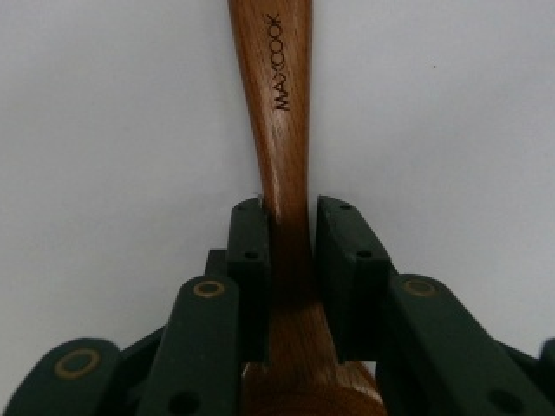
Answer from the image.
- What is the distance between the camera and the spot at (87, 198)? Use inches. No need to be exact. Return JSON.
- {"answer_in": 4}
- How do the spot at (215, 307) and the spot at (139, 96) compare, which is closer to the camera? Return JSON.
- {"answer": "spot at (215, 307)"}
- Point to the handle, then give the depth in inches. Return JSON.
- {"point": [280, 96], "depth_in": 3}
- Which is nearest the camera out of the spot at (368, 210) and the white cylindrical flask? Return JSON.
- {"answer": null}
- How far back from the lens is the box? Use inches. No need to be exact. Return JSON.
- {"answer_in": null}
